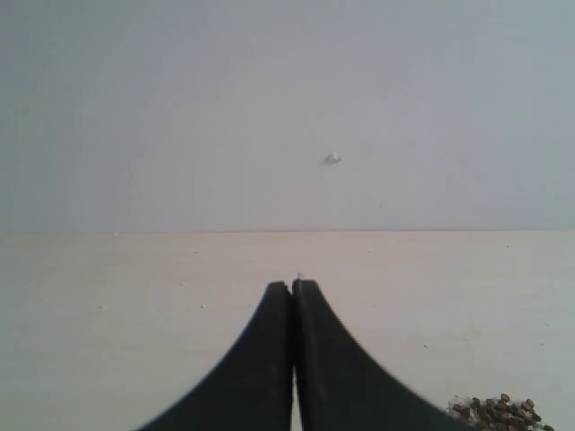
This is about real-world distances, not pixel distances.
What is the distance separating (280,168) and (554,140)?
0.430 metres

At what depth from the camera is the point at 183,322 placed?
0.484 meters

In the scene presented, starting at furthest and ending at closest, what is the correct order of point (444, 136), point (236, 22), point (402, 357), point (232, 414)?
point (444, 136)
point (236, 22)
point (402, 357)
point (232, 414)

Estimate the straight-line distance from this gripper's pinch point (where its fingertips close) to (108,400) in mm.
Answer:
335

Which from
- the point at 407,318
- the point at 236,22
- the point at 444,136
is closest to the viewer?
the point at 407,318

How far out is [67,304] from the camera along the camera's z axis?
1.676ft

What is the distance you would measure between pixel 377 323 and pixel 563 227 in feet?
1.532

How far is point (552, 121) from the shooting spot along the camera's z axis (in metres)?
0.685

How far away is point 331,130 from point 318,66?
0.095 meters

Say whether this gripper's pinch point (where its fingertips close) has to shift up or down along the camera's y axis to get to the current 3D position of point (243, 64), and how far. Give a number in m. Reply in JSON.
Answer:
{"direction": "up", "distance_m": 0.214}

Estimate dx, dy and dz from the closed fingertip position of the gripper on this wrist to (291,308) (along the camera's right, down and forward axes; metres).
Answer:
(0.000, -0.007, -0.021)

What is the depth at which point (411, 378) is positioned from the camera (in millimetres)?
418

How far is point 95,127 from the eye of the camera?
63.3cm

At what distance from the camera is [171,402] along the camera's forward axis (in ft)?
1.249

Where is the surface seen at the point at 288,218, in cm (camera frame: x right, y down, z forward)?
(0.5, 3.7, 71.3)

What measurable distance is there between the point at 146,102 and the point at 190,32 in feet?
0.376

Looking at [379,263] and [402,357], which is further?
[379,263]

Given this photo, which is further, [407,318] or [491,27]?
[491,27]

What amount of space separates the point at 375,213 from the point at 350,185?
67 millimetres

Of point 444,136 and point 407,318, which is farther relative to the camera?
point 444,136

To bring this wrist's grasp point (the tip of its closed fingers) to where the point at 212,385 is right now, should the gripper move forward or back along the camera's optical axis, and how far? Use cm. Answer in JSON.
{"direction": "back", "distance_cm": 4.8}

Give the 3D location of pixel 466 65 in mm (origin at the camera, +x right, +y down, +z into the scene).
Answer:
(260, -186, 641)

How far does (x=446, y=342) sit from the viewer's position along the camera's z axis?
1.537ft

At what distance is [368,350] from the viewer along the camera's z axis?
1.482 ft

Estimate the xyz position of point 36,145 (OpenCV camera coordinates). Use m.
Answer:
(-0.356, -0.071, 0.637)

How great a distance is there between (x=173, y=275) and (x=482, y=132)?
502 mm

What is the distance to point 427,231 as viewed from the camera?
2.434ft
